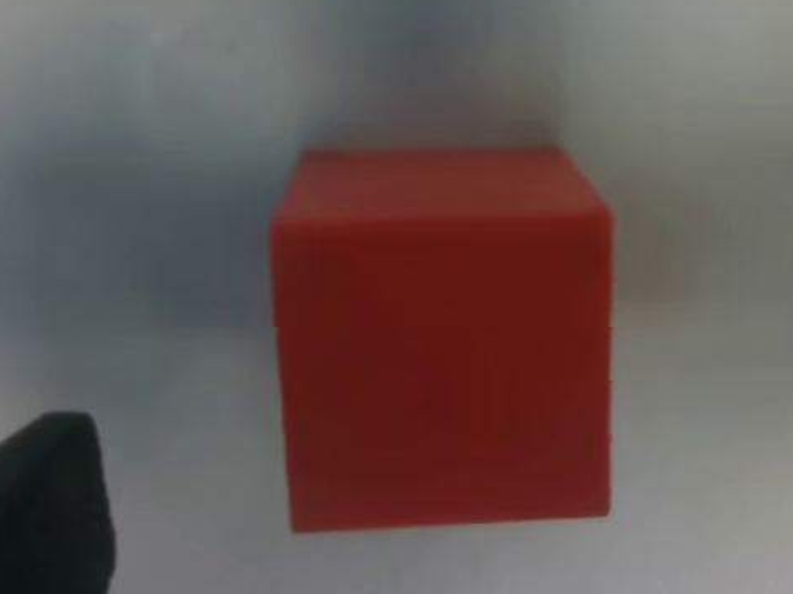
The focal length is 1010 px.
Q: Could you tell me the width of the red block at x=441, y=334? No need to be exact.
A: 0.04m.
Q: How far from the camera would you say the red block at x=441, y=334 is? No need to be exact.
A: 0.13m.
